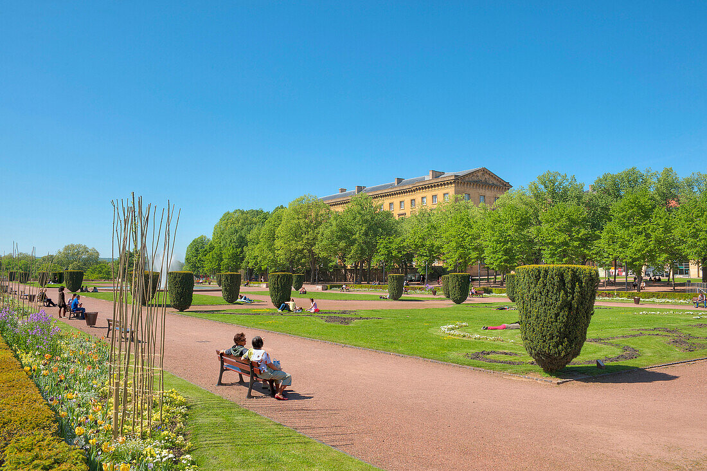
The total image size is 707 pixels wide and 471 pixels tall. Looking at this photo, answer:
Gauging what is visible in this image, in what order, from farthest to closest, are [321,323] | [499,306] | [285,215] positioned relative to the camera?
[285,215] > [499,306] > [321,323]

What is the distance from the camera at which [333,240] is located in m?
70.8

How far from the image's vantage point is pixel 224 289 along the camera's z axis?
31.9 metres

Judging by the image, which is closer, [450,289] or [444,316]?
[444,316]

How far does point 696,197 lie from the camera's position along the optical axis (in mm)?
58062

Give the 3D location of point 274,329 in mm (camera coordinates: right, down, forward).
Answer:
(-2906, 3476, 17516)

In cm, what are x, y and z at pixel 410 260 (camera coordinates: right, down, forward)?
(911, 407, 7600)

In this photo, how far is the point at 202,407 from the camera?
740cm

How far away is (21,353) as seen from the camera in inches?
344

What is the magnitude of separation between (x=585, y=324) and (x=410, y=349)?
5.10 meters

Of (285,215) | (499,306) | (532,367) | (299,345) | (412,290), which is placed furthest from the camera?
(285,215)

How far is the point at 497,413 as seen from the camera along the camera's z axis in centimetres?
762

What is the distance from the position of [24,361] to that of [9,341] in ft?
7.65

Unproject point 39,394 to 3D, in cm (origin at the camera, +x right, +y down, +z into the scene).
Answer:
(-353, 179, 533)

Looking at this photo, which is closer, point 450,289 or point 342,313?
point 342,313

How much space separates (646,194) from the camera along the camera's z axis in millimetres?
49219

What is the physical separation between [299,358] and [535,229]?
159ft

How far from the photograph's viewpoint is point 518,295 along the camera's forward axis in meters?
10.3

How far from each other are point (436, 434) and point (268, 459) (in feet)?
7.87

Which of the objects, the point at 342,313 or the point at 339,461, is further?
the point at 342,313

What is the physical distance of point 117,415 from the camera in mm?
5168

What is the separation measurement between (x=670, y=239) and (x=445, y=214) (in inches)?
1195

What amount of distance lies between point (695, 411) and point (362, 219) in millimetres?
64632
